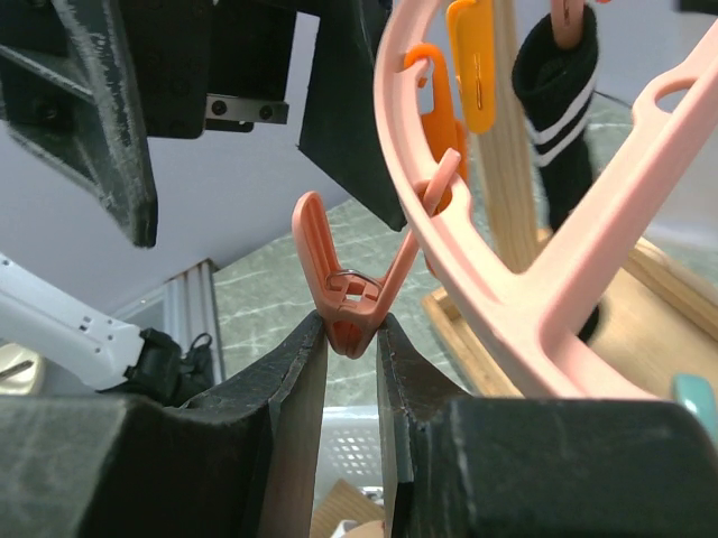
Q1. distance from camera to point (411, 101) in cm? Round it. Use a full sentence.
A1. Point (411, 101) has a depth from the camera of 12 centimetres.

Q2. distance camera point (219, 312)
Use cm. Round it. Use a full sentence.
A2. Point (219, 312) is at a depth of 71 centimetres.

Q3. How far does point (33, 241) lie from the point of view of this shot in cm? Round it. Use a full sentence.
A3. In this image, the depth of point (33, 241) is roughly 67 centimetres.

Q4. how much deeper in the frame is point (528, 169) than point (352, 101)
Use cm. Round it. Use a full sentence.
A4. From the viewpoint, point (528, 169) is farther than point (352, 101) by approximately 25 centimetres.

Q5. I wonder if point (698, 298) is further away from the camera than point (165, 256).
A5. no

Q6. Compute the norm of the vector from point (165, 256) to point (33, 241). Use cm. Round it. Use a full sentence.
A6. A straight line from point (165, 256) to point (33, 241) would be 19 centimetres long.

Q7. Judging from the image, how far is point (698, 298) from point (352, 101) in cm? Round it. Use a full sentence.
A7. The actual distance between point (698, 298) and point (352, 101) is close to 42 centimetres.

